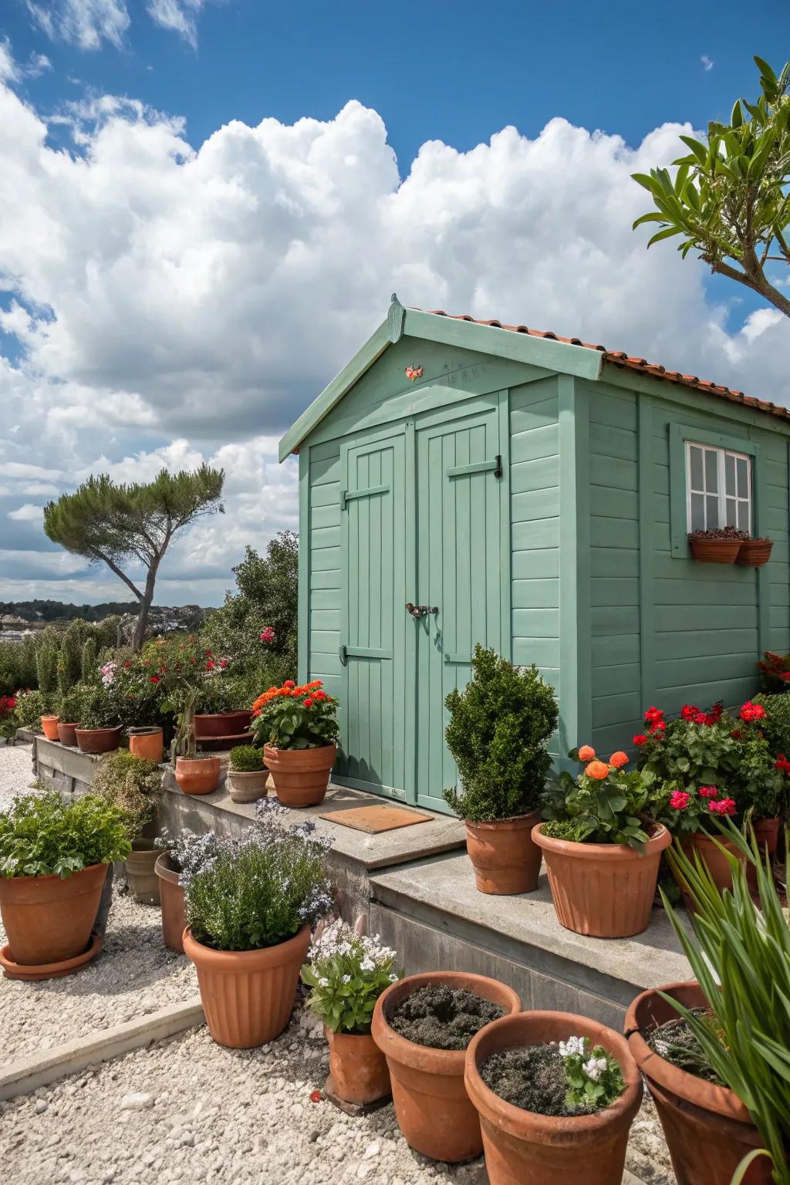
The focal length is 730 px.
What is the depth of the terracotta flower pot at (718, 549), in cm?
466.4
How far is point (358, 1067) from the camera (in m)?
2.795
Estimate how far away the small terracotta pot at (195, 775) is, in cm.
527.3
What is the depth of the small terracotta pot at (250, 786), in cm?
504.3
